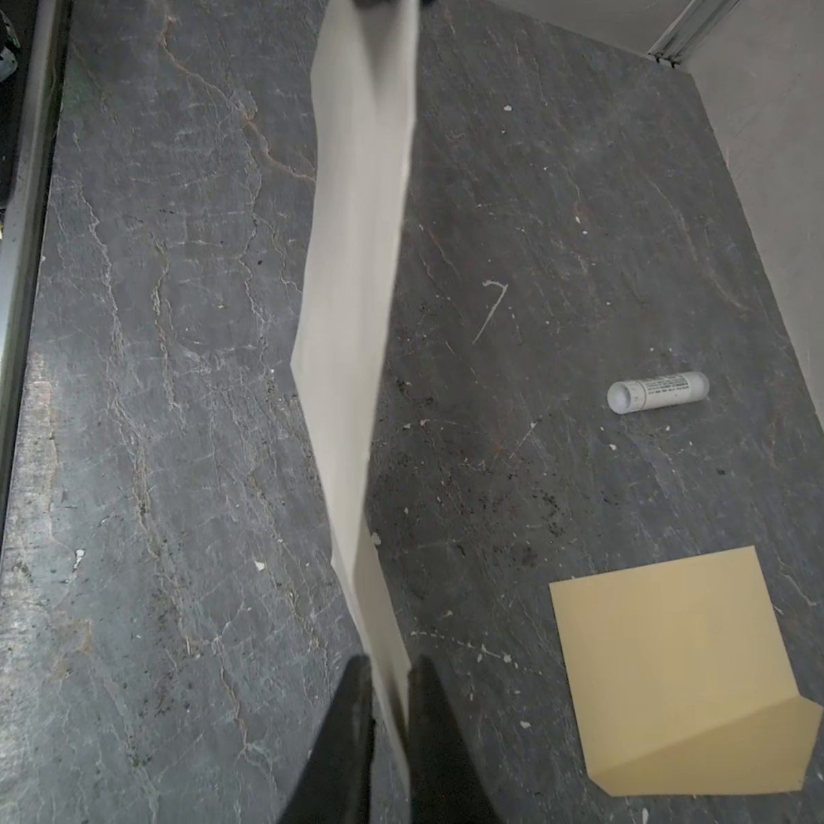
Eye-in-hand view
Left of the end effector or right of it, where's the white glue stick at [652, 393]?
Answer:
Right.
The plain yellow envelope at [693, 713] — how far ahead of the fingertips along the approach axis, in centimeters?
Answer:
Roughly 14.3cm.
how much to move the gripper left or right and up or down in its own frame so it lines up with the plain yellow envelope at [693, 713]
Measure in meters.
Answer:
Right by 0.222m, down by 0.246m.
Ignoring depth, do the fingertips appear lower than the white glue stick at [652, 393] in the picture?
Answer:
Yes.
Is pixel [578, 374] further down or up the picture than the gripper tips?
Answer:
Up.
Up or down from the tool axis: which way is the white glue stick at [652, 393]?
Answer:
Down.
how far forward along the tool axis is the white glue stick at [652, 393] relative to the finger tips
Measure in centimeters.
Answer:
Roughly 28.4cm.
